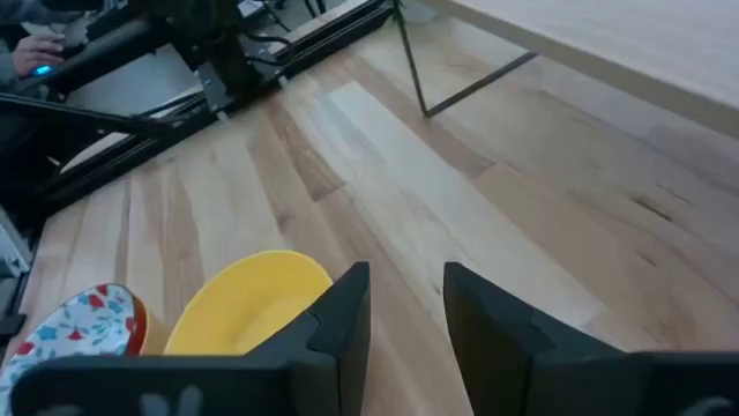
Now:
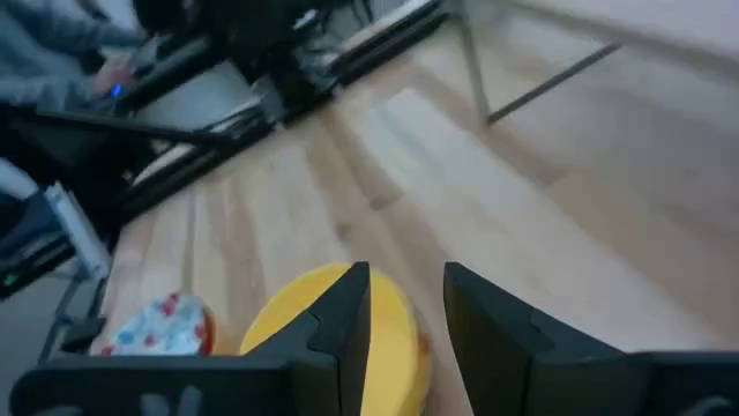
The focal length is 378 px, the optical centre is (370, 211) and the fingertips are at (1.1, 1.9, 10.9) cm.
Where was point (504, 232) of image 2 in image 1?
[436, 221]
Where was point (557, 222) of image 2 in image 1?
[483, 211]
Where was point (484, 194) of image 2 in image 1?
[419, 185]
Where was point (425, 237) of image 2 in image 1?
[363, 226]
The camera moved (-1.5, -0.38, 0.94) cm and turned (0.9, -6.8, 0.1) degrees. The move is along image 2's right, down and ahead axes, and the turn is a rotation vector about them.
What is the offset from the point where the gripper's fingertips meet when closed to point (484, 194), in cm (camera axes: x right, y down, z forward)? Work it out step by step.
In image 1: (419, 185)
Lens distortion: small
Corrected for the turn = (419, 185) rotated by (-0.9, 6.8, -0.1) degrees = (465, 190)
Shift in x = 465 - 484 = -19 px
Pixels from centre = 465 - 370 = 95 px
Depth = (focal length * move right - pixels from centre * move ahead) / shift = (378 * (-1.5) - 95 * 0.94) / (-19) = (-567 - 89.3) / (-19) = -656.3 / (-19) = 34.5 cm
Right of the camera = (x - centre x) * depth / focal length = (484 - 370) * 34.5 / 378 = 10.4 cm
Down from the camera = (y - centre y) * depth / focal length = (194 - 211) * 34.5 / 378 = -1.6 cm
From the fingertips = (right, down, depth) - fingertips = (10.4, -1.6, 34.5) - (1.1, 1.9, 10.9) = (9.3, -3.5, 23.6) cm
Is that point where the fingertips would close? no
